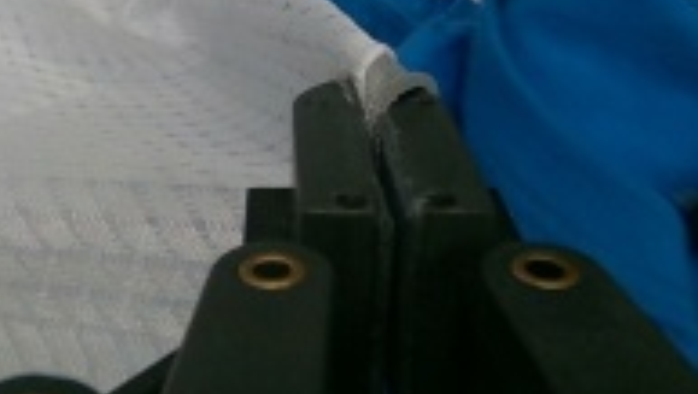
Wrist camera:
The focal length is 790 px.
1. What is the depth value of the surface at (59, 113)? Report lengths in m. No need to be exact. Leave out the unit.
0.20
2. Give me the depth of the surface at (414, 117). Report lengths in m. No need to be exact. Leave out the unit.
0.09
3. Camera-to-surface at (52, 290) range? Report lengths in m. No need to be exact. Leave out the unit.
0.17
